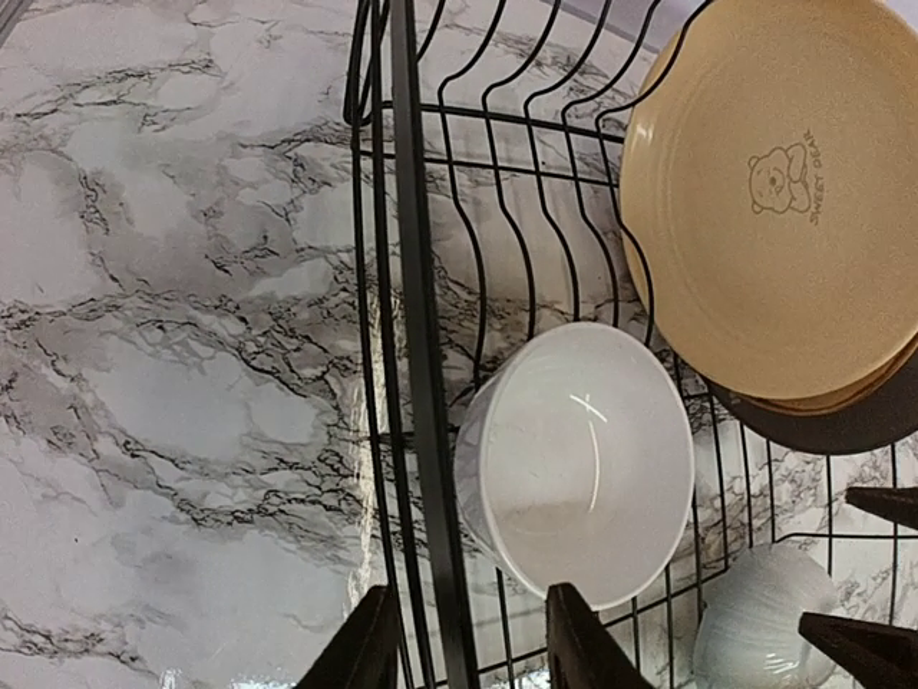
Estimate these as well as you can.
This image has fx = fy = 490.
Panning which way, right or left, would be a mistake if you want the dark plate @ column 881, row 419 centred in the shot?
left
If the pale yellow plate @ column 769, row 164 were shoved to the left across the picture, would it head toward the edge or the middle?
the middle
